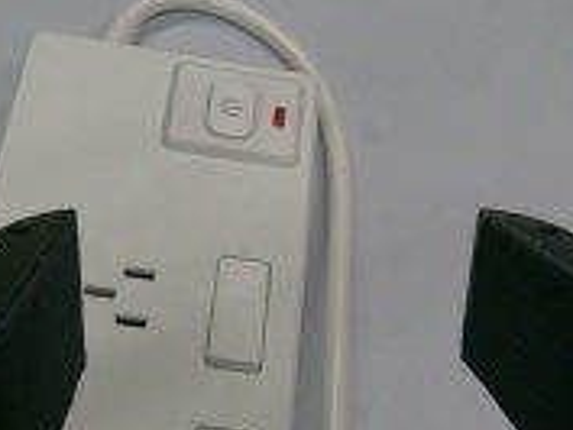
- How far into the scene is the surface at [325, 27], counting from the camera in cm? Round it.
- 25 centimetres.
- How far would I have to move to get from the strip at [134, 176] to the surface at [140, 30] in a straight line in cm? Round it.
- 7 centimetres.
